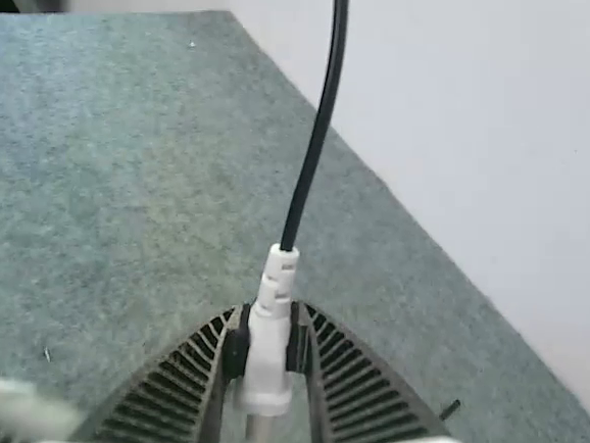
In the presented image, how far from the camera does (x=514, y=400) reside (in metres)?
0.44

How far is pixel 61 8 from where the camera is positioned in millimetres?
1158

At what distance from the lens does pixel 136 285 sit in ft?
1.25

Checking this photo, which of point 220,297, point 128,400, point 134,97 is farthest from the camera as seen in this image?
point 134,97

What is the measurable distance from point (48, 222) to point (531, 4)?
45.0 cm

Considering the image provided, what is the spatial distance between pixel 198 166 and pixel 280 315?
0.39 metres

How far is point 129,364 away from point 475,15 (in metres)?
0.43

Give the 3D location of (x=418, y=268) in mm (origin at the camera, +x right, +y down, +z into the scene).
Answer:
(135, 52, 502)

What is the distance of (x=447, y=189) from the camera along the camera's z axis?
0.51 metres

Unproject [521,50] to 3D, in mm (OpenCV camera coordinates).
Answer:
(203, -153, 412)

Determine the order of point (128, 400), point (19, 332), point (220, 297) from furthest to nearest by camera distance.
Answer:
1. point (220, 297)
2. point (19, 332)
3. point (128, 400)

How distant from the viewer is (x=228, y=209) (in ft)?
1.51

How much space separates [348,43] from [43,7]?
3.538ft

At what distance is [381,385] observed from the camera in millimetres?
94

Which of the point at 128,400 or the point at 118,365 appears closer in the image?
the point at 128,400

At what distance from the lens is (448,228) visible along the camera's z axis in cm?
52.4

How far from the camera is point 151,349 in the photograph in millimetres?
353

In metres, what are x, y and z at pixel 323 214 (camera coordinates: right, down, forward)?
(0.031, -0.007, 0.500)

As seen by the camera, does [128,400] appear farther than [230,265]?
No

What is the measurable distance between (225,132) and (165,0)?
0.44 metres

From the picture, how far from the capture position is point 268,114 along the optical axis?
57.5 cm

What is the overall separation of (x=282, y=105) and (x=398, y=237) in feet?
0.74

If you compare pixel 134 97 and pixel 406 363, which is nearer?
pixel 406 363
